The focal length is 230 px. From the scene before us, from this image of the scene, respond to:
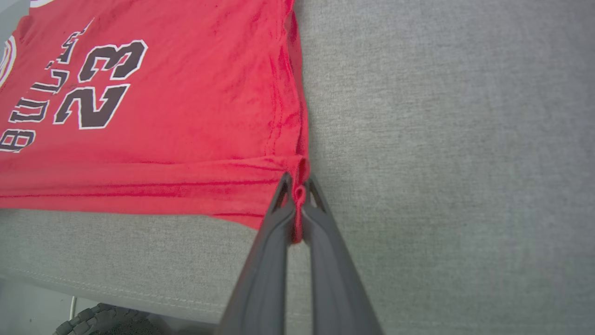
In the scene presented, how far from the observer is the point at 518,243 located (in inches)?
4.53

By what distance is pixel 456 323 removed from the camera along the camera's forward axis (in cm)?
11.6

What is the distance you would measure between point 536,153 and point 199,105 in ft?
0.709

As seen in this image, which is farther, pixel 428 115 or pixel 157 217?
pixel 157 217

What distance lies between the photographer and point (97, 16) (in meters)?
0.230

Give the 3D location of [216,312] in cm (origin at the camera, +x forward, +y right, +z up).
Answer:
(15.1, -5.4, -10.0)

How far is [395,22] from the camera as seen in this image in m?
0.155

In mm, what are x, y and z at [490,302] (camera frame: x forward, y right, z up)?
(113, 101, -72)

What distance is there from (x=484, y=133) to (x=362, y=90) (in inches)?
2.94

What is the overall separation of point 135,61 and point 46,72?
13.7 centimetres

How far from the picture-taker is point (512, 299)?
0.111 metres

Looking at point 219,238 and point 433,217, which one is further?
point 219,238

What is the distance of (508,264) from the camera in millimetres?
115

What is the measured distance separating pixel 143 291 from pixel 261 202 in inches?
4.92

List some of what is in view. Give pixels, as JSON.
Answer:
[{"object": "knobbly tyre", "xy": [100, 320]}]

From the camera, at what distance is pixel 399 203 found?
0.435ft

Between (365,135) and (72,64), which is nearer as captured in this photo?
(365,135)

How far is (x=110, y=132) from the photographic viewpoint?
0.179 m
